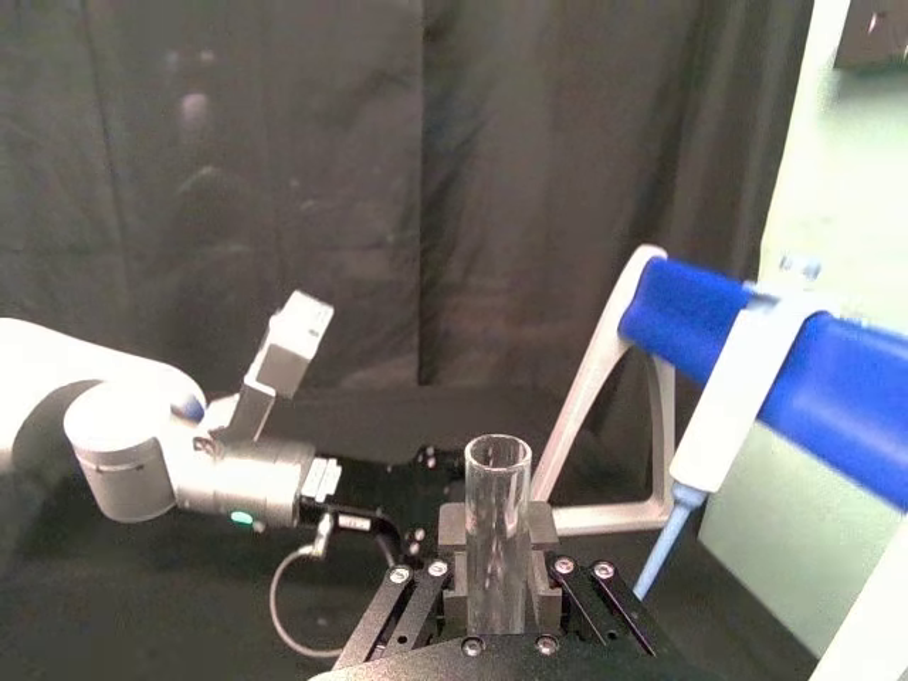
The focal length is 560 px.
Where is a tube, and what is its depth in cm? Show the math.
Pixel: (497, 457)
Edge pixels: (467, 534), (528, 534)
Size in pixels = 528 - 467 = 61 px
Physical size ~ 1.5 cm
Distance = focal length * physical size / size in pixels = 560 * 1.5 / 61 = 13.8 cm
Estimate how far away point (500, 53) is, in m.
0.713
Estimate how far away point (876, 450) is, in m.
0.255
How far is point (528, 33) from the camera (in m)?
0.710
